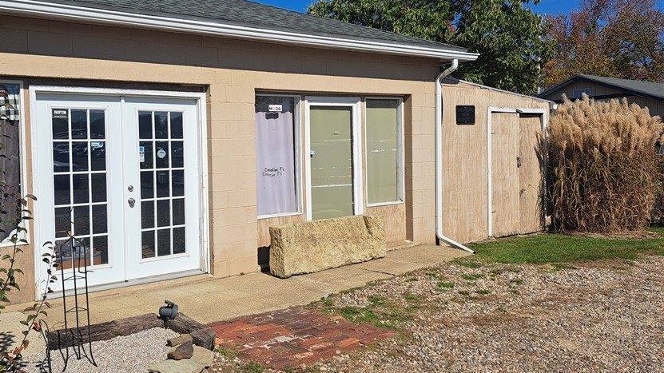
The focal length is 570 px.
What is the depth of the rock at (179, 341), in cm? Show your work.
Endpoints: (166, 343), (191, 336)
Real span: about 19.5 cm
Span in the image = sqrt((191 - 166)^2 + (343 - 336)^2) = 26 px
Depth = focal length * real span / span in the image = 570 * 19.5 / 26 = 427.5 cm
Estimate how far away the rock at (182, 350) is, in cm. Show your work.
Endpoints: (167, 354), (193, 350)
Real span: about 19.0 cm
Span in the image = sqrt((193 - 167)^2 + (354 - 350)^2) = 26 px
Depth = focal length * real span / span in the image = 570 * 19.0 / 26 = 416.5 cm
